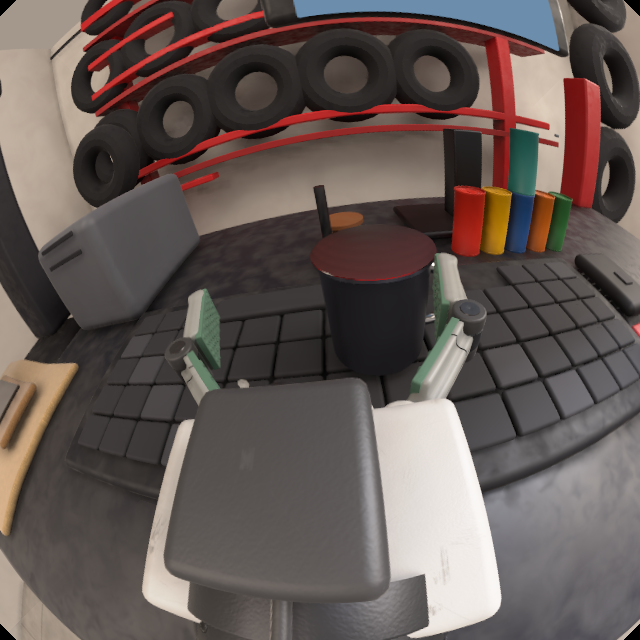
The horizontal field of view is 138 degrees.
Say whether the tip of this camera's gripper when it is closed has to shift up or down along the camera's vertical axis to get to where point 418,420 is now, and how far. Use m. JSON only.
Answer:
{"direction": "down", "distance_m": 0.044}

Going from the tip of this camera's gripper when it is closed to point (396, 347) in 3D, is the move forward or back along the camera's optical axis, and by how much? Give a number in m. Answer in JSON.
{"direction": "forward", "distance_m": 0.048}

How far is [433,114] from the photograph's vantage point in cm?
106.9

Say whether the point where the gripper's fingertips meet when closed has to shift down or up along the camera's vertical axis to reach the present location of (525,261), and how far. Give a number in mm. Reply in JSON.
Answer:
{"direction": "up", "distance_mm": 79}

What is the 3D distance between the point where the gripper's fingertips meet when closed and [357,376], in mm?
118

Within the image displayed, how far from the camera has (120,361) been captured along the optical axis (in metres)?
0.320

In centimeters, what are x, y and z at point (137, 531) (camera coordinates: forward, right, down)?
(16.0, -18.2, 21.1)

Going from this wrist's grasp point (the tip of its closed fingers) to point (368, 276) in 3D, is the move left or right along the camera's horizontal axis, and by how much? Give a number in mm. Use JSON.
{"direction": "right", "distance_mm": 31}

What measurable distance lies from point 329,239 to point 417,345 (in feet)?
0.390

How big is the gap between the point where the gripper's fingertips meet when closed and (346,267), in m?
0.032

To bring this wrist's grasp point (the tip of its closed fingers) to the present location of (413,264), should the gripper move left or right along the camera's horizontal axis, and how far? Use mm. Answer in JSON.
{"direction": "right", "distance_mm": 63}

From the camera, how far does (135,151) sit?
3.030 ft

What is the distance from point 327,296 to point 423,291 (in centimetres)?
7.3

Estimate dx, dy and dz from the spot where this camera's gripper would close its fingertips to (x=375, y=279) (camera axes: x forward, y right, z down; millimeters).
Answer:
(4, 35, -4)

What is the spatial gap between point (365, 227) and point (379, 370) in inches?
5.04

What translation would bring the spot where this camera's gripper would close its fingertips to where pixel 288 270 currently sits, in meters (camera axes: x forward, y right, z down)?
(0.328, -0.058, -0.071)

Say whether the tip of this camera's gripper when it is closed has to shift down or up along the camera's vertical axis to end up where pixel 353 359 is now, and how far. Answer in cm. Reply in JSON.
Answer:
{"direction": "down", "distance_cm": 5.5}

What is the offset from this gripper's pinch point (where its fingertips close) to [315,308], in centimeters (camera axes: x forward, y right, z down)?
(17.8, -0.5, 0.6)

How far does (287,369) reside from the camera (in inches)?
10.36

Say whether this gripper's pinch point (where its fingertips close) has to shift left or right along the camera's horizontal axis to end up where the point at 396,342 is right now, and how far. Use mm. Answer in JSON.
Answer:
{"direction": "right", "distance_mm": 60}
